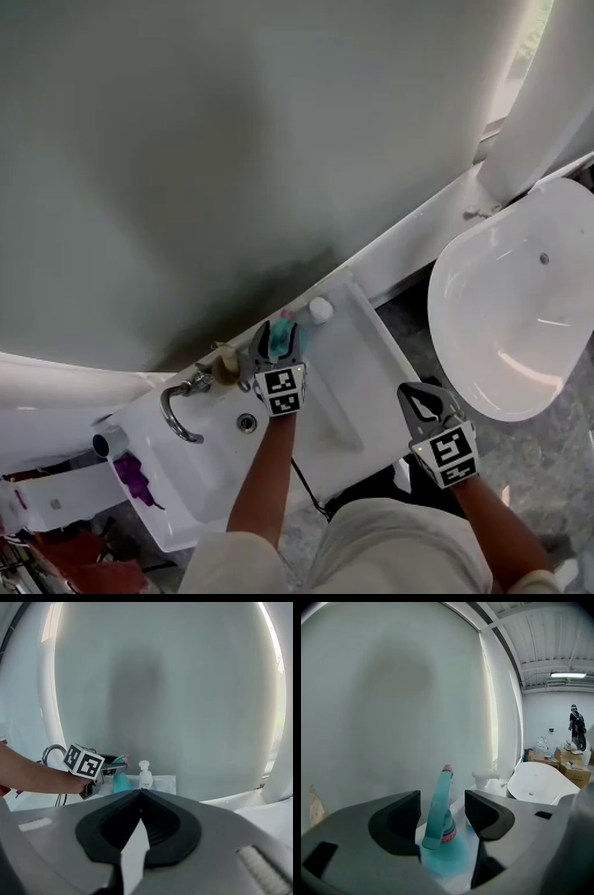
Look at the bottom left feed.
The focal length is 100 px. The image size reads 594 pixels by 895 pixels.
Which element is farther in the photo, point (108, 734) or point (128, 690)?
point (108, 734)

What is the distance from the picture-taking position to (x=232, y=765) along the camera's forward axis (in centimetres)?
56.3

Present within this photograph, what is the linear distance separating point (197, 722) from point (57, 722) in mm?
896

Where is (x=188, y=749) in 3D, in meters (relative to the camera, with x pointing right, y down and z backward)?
(0.234, 0.010, -0.544)

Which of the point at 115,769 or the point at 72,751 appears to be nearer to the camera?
the point at 72,751

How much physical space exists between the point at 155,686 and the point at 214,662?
323 mm

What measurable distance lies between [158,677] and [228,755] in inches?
23.55

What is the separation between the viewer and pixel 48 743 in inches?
21.20

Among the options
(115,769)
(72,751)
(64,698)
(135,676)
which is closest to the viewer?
(72,751)

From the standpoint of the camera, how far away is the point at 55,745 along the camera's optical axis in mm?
359

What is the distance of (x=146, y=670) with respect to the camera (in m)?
0.403

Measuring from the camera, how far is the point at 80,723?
57.2 centimetres

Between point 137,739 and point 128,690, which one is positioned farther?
point 137,739

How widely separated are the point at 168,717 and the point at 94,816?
49.4 centimetres

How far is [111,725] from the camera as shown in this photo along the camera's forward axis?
1.784ft

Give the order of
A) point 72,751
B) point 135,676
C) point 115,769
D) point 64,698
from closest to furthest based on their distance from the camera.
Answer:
point 72,751 < point 115,769 < point 135,676 < point 64,698

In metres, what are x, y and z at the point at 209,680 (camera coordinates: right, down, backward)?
(0.310, -0.322, -0.383)

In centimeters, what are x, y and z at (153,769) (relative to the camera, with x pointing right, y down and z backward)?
(4.1, 12.8, -62.2)

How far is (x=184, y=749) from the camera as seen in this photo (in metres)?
0.546

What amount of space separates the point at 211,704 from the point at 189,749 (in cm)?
26.6

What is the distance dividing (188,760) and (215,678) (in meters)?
0.458

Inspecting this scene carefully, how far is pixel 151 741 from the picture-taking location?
1.799ft

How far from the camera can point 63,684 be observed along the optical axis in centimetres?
47.5
